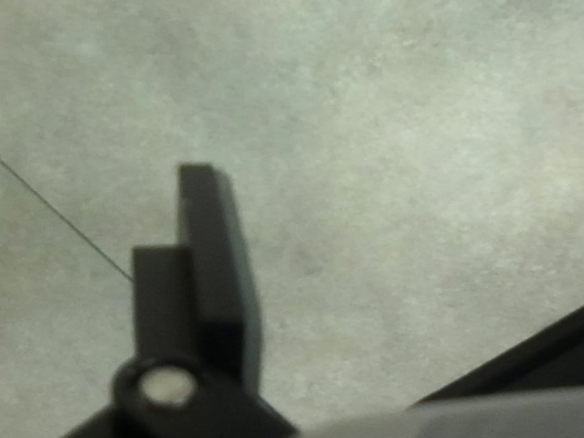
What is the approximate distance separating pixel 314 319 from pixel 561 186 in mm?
87

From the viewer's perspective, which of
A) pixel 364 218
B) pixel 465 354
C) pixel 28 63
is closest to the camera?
pixel 28 63

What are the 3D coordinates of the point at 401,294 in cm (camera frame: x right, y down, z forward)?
(3.4, 2.4, 33.0)

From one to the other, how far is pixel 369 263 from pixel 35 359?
11.0 cm

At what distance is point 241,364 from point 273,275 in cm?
19.7

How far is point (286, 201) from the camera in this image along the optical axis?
11.62 inches

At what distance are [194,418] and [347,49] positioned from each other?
0.18 meters

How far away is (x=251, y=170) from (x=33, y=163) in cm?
6.3

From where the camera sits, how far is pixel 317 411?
35.6 centimetres

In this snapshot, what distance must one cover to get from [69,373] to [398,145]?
127 mm

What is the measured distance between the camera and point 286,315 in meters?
0.32

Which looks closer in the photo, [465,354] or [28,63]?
[28,63]

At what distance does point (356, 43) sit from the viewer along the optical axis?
268 mm

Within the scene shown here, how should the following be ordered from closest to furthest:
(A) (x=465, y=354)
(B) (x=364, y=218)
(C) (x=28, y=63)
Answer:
(C) (x=28, y=63)
(B) (x=364, y=218)
(A) (x=465, y=354)

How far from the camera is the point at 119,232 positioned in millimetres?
286

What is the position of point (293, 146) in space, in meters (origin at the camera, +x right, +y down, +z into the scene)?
(0.000, -0.021, 0.283)

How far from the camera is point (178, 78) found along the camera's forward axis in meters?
0.26

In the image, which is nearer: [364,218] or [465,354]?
[364,218]

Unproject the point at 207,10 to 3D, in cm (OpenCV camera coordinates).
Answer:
(-2.2, -5.3, 25.1)

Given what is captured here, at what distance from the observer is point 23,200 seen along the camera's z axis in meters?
0.27

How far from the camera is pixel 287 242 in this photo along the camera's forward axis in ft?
1.00

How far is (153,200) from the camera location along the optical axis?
0.28 meters
